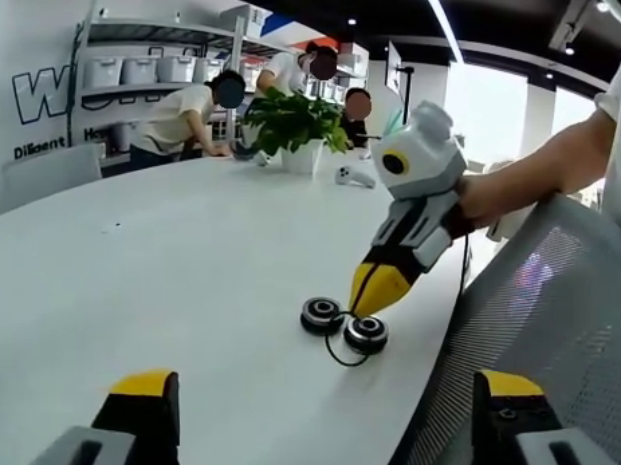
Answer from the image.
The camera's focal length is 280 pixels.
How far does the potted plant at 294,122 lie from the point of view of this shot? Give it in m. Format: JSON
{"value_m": 0.868}

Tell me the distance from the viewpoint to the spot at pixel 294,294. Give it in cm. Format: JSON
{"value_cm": 32.9}

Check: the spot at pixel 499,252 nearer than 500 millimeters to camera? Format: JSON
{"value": true}

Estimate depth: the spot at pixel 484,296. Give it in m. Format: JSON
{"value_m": 0.286}

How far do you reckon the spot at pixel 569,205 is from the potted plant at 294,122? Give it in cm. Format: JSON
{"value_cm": 80.5}

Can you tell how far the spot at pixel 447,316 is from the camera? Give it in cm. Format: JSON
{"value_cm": 29.5}

